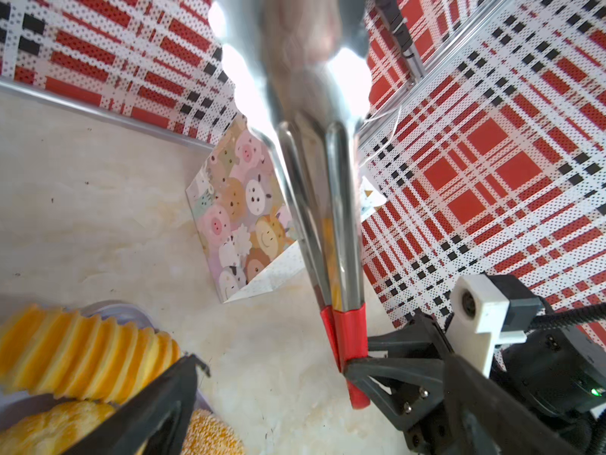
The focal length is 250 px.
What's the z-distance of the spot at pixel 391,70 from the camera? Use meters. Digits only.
0.688

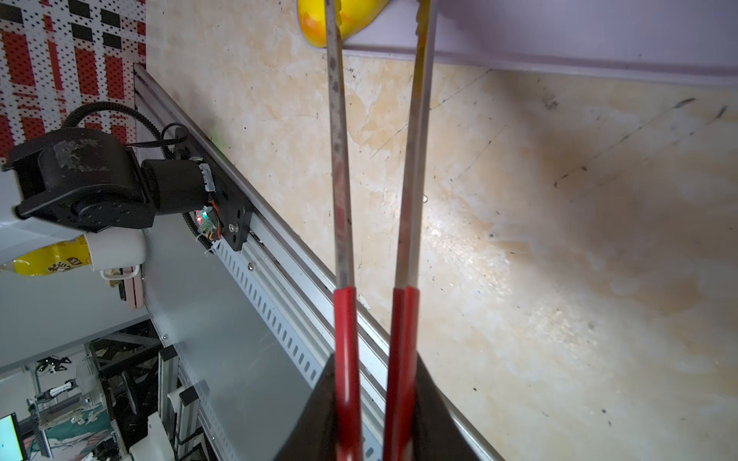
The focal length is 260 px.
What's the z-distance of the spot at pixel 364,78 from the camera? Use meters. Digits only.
0.186

